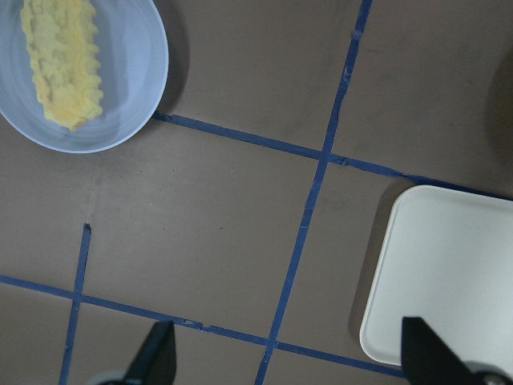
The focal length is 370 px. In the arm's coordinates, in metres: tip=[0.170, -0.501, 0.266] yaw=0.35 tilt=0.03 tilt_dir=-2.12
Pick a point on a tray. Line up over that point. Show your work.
Tray: pixel (449, 281)
Spot straight below the gripper: (274, 212)
Error right in the picture ≈ 0.203 m
Error up in the picture ≈ -0.086 m
Picture right, in the arm's axes = (cos(yaw), sin(yaw)) = (cos(0.35), sin(0.35)) = (0.939, 0.343)
Picture up, in the arm's axes = (-sin(yaw), cos(yaw)) = (-0.343, 0.939)
Move = error right * picture right + error up * picture up = 0.203 * (0.939, 0.343) + (-0.086) * (-0.343, 0.939) = (0.220, -0.011) m
New position = tip + move = (0.170, -0.501) + (0.220, -0.011) = (0.390, -0.512) m
Distance to move = sqrt(0.220^2 + (-0.011)^2) = 0.220 m
Lined up to begin with (within 0.02 m)? 0.220 >= 0.02, so no
